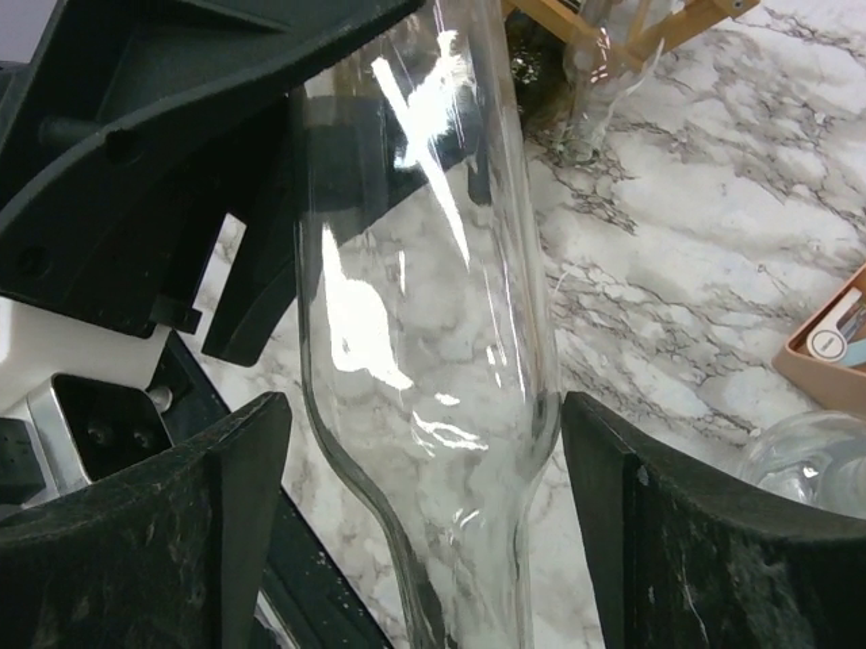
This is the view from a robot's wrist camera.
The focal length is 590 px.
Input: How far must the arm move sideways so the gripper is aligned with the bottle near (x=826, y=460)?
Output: right: 18.7 cm
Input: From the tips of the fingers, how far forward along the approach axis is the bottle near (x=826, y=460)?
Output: 5.0 cm
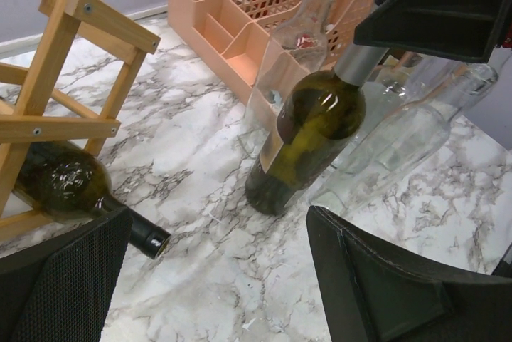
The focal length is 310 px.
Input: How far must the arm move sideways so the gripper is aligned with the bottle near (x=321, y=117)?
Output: right: 8.7 cm
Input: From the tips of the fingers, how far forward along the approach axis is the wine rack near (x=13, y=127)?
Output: 9.0 cm
